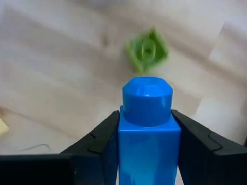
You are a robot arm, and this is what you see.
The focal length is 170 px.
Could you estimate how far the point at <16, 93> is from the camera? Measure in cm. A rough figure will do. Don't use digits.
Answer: Sixteen centimetres.
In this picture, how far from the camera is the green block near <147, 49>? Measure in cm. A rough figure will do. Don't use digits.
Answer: Fifteen centimetres.
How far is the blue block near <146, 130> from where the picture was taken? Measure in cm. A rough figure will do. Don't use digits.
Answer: Eight centimetres.
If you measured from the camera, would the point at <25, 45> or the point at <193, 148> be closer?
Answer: The point at <193, 148>.
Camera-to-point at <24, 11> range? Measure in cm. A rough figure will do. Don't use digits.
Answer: Sixteen centimetres.
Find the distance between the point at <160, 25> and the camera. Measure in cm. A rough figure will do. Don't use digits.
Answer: Seventeen centimetres.
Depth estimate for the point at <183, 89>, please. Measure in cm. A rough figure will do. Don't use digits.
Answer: Eighteen centimetres.
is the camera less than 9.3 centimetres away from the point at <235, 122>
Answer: No.
